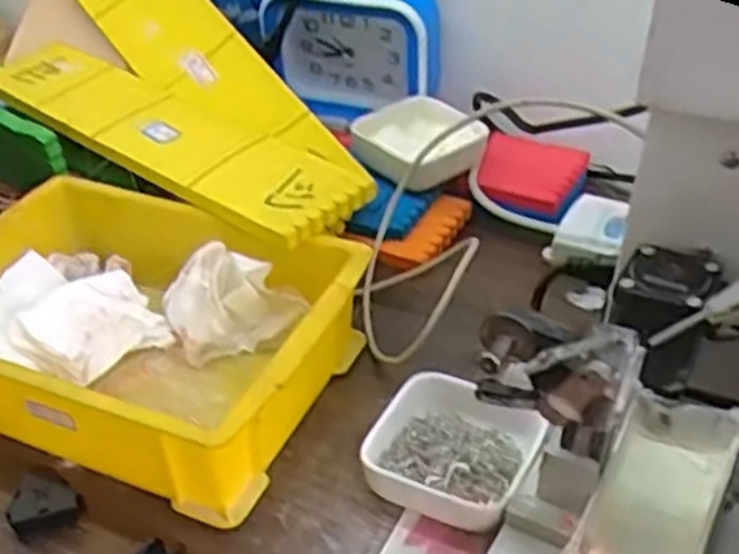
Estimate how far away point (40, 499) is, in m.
0.462
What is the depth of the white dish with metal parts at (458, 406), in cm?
47.3
